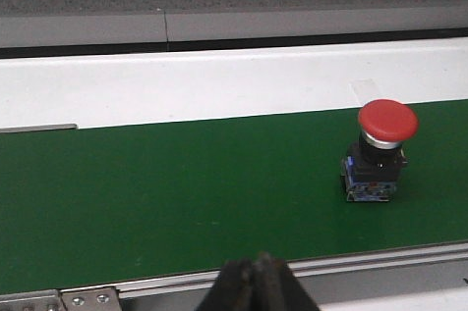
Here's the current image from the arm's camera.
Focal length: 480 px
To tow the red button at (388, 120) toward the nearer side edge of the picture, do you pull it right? yes
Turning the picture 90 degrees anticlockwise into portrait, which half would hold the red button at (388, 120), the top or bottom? top
